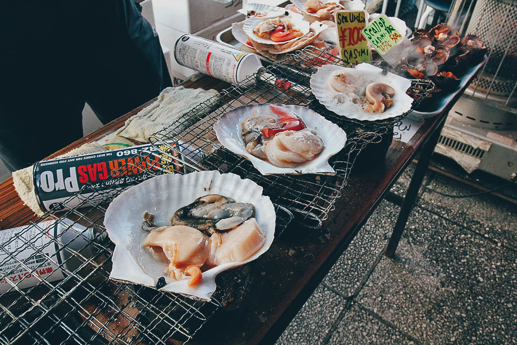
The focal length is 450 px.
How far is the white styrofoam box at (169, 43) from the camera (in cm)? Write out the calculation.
Endpoints: (165, 24), (183, 80)
Real span ≈ 14.3 cm
Span in pixels = √((183 - 165)² + (80 - 24)²) = 59 px
Depth = focal length · real span / span in pixels = 450 · 14.3 / 59 = 109.1 cm
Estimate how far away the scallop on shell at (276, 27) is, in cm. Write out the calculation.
Endpoints: (245, 32), (308, 22)
Real span ≈ 11.8 cm
Span in pixels = √((308 - 245)² + (32 - 22)²) = 64 px
Depth = focal length · real span / span in pixels = 450 · 11.8 / 64 = 83.0 cm
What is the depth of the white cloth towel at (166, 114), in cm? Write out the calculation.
Endpoints: (116, 134), (217, 92)
Real span ≈ 16.8 cm
Span in pixels = √((217 - 116)² + (134 - 92)²) = 109 px
Depth = focal length · real span / span in pixels = 450 · 16.8 / 109 = 69.4 cm
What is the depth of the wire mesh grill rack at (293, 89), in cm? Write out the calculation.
Endpoints: (179, 117), (320, 226)
Real span ≈ 21.4 cm
Span in pixels = √((320 - 179)² + (226 - 117)²) = 178 px
Depth = focal length · real span / span in pixels = 450 · 21.4 / 178 = 54.1 cm
